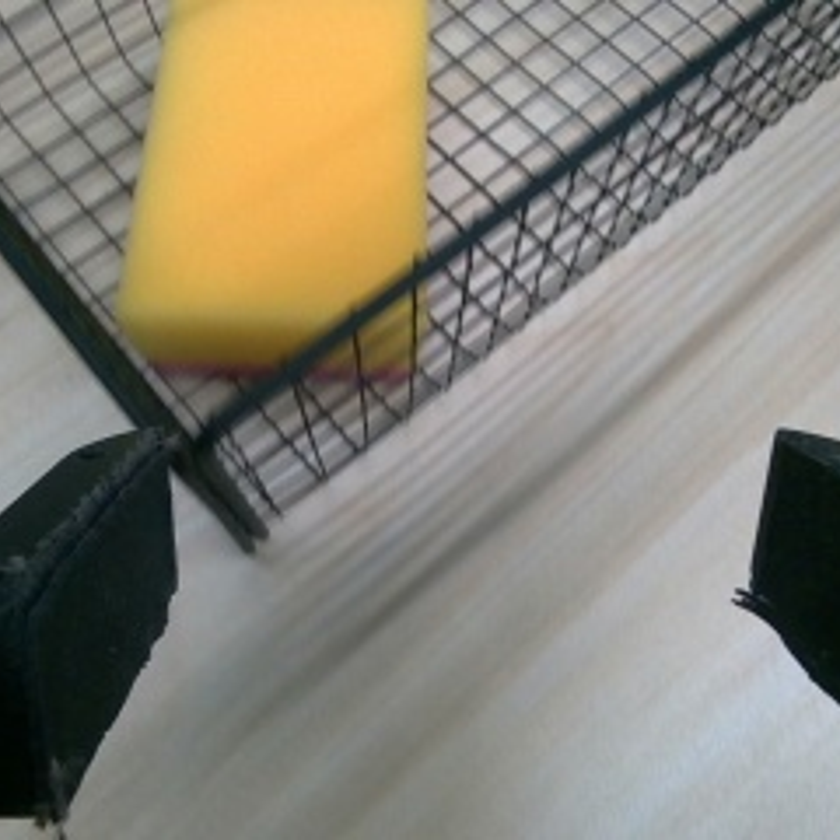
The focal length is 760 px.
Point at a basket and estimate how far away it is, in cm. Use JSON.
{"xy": [603, 96], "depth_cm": 23.0}
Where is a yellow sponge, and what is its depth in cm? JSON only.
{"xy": [278, 218], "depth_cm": 17.3}
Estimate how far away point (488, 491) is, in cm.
19.1
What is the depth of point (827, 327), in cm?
20.6
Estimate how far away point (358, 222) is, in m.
0.173
